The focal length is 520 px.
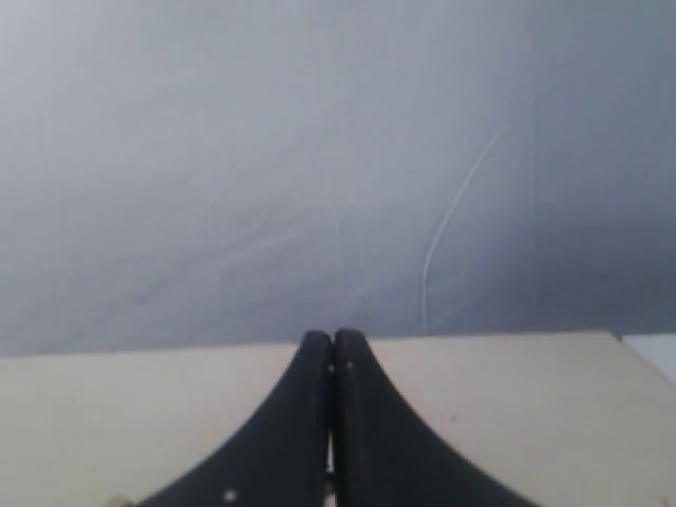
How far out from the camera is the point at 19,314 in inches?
33.92

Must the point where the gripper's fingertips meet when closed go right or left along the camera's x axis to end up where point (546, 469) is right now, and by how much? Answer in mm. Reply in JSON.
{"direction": "right", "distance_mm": 182}

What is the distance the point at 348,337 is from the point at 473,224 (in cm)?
76.0

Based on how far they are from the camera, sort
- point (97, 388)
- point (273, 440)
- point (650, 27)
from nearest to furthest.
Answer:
point (273, 440)
point (97, 388)
point (650, 27)

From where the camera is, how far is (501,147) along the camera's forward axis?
32.02 inches

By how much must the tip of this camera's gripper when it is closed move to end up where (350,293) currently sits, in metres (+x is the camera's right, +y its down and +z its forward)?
(0.023, 0.069, 0.740)

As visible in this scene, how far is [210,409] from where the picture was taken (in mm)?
559

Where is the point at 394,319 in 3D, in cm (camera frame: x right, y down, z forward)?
(9.7, 14.6, 87.0)

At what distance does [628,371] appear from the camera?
60.7cm

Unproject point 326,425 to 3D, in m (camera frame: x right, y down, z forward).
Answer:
(-0.002, 0.031, 0.084)

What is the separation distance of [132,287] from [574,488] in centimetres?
69.0

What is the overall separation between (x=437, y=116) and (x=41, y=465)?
2.191ft

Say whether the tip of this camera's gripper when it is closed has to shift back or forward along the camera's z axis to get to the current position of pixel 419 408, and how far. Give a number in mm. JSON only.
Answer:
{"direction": "forward", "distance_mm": 428}

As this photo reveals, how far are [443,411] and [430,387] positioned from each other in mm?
47

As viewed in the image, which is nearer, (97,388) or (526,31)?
(97,388)

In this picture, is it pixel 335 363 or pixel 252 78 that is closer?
pixel 335 363

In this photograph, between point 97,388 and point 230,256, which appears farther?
point 230,256

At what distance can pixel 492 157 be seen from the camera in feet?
2.681

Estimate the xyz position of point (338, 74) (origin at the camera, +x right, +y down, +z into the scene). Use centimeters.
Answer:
(0.3, -24.2, 80.1)

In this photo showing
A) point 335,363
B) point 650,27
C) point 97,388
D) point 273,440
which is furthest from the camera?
point 650,27

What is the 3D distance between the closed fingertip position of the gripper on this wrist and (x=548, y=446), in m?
0.445

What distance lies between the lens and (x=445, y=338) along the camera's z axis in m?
0.702

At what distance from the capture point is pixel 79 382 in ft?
2.048

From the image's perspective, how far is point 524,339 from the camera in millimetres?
691

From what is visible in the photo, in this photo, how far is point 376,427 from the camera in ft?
0.253

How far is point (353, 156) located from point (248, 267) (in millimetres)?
248

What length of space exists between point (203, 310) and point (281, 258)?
0.514 ft
